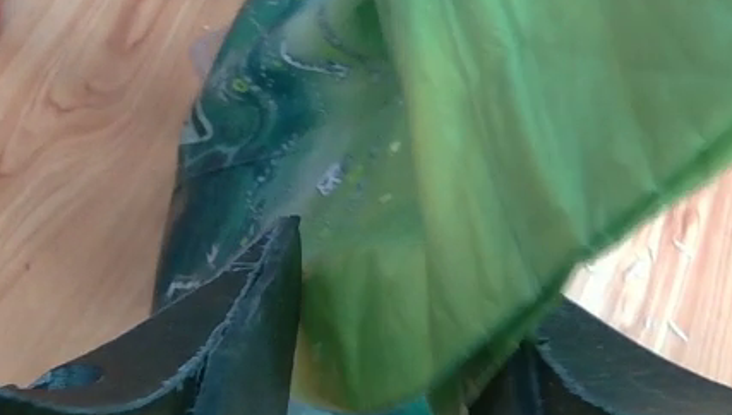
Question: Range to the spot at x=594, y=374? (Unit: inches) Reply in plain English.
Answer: The depth of the spot at x=594, y=374 is 3in.

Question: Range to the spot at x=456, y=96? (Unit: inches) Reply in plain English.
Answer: The depth of the spot at x=456, y=96 is 4in.

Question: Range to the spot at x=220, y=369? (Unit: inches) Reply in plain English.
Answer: The depth of the spot at x=220, y=369 is 3in.

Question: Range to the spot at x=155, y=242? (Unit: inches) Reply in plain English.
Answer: The depth of the spot at x=155, y=242 is 14in.

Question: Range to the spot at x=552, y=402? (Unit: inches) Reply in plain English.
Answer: The depth of the spot at x=552, y=402 is 3in.

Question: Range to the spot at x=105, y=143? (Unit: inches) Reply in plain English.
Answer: The depth of the spot at x=105, y=143 is 14in.

